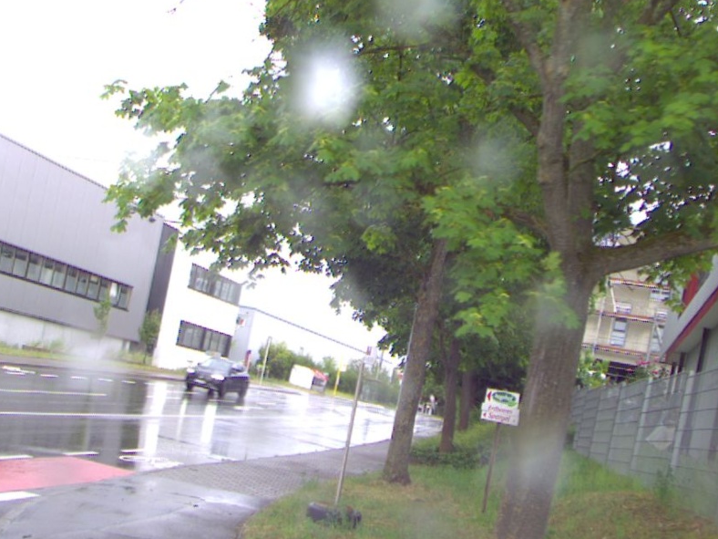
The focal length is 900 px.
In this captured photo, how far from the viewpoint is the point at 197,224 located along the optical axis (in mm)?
7922

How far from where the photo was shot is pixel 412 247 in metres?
16.0

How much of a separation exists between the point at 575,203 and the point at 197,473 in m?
8.16

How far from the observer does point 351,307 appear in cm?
1701

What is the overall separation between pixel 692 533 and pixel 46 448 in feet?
30.8

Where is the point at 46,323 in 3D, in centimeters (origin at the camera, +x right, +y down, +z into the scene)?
(-1602, 259, 4498)

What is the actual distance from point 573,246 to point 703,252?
1010 mm

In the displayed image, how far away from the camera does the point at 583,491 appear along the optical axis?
11842mm

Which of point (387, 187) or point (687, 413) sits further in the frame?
point (687, 413)

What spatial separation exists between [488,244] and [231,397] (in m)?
36.8

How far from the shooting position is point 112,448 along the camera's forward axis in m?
14.9

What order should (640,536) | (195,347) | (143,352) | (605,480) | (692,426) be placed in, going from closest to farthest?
(640,536) < (692,426) < (605,480) < (143,352) < (195,347)

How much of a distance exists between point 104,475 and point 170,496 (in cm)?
218

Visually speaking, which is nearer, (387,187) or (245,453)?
(387,187)

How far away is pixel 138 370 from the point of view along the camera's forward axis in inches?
1731

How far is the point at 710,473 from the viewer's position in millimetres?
8908

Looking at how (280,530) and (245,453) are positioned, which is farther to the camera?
(245,453)

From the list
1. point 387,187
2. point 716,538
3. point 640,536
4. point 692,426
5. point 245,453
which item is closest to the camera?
point 387,187

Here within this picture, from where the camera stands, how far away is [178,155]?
6163 millimetres

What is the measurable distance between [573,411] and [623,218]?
1.37 metres

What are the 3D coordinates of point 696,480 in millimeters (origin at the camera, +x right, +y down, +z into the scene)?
(3518, 2125, 9481)

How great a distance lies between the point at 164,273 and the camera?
187ft

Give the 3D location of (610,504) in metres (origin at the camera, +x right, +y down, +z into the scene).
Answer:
(2.85, 2.58, 10.23)
